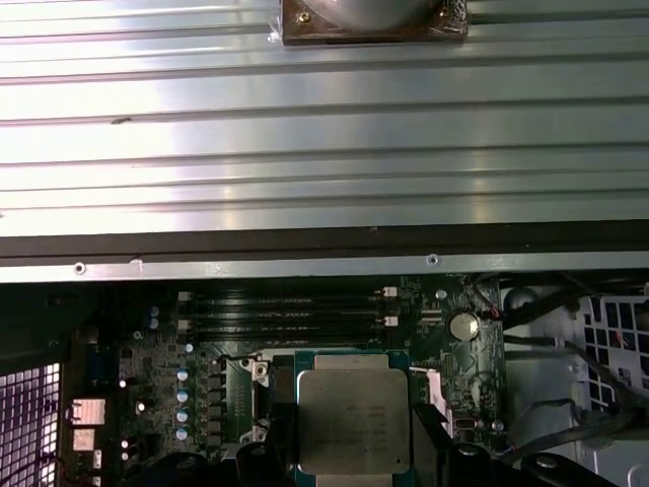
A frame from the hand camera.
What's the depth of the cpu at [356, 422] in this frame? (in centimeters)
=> ~14.5 centimeters
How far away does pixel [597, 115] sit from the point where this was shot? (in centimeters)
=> ~32.7 centimeters
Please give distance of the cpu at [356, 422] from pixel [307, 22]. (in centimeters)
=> ~32.2 centimeters
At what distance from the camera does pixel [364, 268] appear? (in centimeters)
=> ~15.2 centimeters
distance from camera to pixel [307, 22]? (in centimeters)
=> ~33.9 centimeters
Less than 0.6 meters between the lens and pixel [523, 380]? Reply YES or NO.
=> YES
